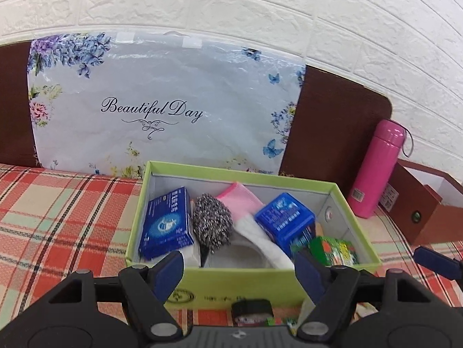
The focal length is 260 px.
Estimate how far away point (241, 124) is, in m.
0.42
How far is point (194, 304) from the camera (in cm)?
25.4
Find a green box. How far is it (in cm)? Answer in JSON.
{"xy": [203, 288], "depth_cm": 23.3}
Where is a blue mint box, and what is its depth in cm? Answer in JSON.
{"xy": [287, 221], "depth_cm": 28.9}
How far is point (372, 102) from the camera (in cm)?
42.2
